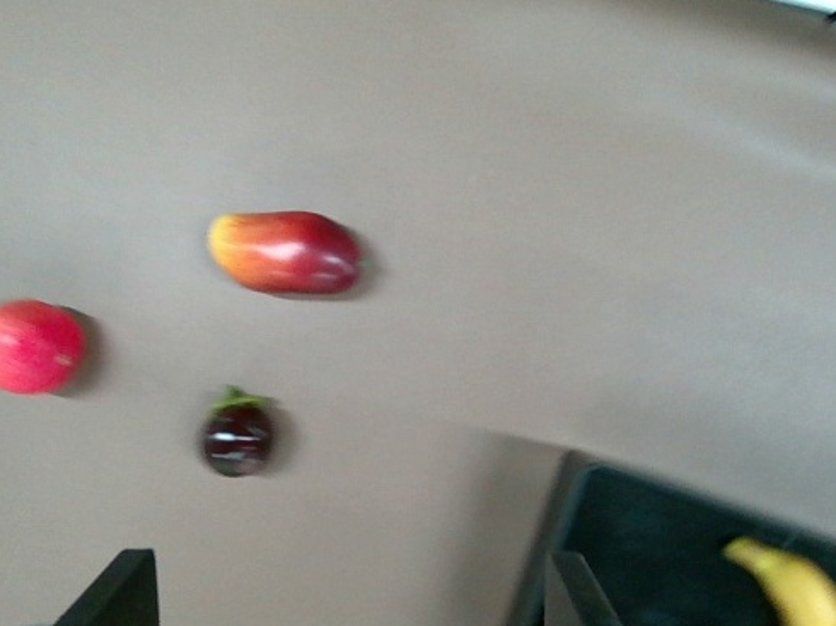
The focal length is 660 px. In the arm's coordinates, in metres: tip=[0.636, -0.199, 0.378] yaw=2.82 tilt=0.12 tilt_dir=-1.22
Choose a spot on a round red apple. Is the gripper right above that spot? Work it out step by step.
Round red apple: pixel (24, 345)
Spot straight below the gripper: (417, 415)
Offset right in the picture ≈ -0.299 m
Offset up in the picture ≈ 0.065 m
Picture right, in the arm's axes = (cos(yaw), sin(yaw)) = (cos(2.82), sin(2.82)) = (-0.949, 0.316)
Picture up, in the arm's axes = (-sin(yaw), cos(yaw)) = (-0.316, -0.949)
Move = offset right · picture right + offset up · picture up = -0.299 · (-0.949, 0.316) + 0.065 · (-0.316, -0.949) = (0.263, -0.156) m
New position = tip + move = (0.636, -0.199) + (0.263, -0.156) = (0.899, -0.355) m
Distance to move = √(0.263² + (-0.156)²) = 0.306 m
Lined up (within 0.02 m)? 0.306 ≥ 0.02, so no
